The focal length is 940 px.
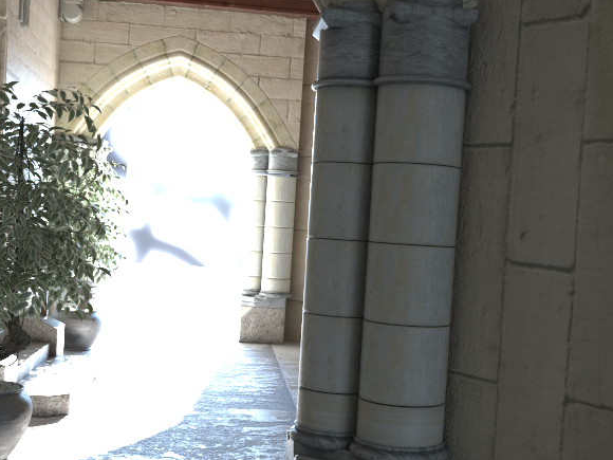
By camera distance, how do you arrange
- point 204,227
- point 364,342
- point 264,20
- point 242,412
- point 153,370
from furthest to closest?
point 204,227 → point 264,20 → point 153,370 → point 242,412 → point 364,342

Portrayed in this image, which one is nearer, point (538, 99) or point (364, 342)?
point (538, 99)

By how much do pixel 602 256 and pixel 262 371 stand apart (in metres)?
4.71

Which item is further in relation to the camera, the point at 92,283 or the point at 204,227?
the point at 204,227

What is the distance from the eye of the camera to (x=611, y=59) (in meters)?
2.38

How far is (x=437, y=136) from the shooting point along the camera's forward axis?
2.66 m

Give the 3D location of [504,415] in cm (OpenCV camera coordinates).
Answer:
(56, 52, 262)

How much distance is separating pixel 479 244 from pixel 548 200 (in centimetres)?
29

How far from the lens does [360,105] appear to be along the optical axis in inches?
110

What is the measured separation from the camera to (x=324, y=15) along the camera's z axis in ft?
9.12

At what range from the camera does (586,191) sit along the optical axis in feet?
7.94

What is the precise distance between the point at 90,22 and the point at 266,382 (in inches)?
148

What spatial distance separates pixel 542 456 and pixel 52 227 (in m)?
2.67

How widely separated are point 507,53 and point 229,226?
25.4 feet

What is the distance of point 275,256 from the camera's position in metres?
8.44

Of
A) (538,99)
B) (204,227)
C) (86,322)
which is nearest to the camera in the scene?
(538,99)

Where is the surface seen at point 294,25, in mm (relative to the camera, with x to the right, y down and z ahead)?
(-106, -1824, 8461)

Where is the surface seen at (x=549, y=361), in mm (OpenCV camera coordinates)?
(655, 354, 2493)

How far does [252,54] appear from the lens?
8.43 metres

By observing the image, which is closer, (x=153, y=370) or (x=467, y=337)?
(x=467, y=337)

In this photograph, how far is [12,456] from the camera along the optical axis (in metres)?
4.14

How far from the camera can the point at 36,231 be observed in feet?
12.6

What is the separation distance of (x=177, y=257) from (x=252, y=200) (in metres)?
1.94
